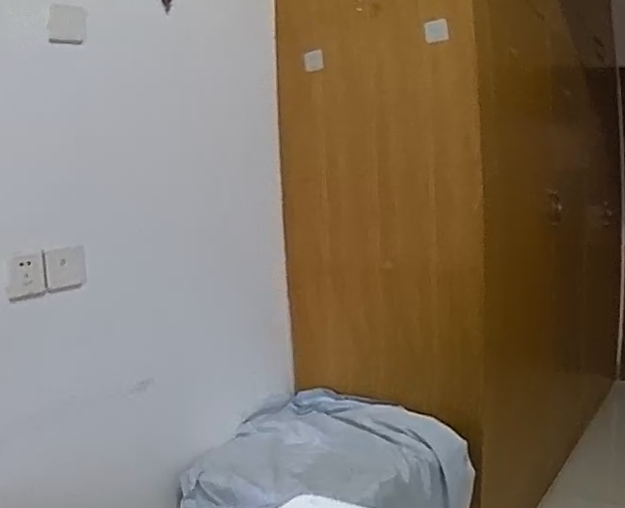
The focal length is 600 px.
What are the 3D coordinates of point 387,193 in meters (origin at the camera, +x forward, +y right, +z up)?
(1.513, 0.187, 0.159)

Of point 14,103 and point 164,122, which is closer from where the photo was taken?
point 14,103

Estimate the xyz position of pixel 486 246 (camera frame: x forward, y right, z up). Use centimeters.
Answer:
(139.1, 41.2, 2.9)

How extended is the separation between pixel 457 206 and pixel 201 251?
62.6 cm

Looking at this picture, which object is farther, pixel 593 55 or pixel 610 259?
pixel 610 259

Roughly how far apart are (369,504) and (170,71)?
1.102m

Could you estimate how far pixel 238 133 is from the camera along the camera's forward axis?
1.569 m

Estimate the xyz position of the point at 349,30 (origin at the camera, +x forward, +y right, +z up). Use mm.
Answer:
(1539, 86, 618)

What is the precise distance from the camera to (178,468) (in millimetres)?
1360

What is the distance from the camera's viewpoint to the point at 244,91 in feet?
5.203

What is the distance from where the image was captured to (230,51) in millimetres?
1540

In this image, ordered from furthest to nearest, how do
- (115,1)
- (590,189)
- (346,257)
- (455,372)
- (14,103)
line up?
(590,189)
(346,257)
(455,372)
(115,1)
(14,103)

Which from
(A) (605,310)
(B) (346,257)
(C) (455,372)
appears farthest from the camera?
(A) (605,310)

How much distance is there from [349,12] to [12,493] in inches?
55.45

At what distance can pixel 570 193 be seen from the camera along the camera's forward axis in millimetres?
2141

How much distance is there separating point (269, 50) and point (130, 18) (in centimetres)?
48.4

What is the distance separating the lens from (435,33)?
55.01 inches

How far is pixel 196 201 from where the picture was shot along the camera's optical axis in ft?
4.750

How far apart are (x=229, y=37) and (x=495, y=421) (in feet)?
4.144

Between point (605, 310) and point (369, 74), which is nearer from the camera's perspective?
point (369, 74)

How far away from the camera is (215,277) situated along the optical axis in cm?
149.7

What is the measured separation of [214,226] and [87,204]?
1.232 ft

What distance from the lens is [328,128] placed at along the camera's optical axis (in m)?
1.600
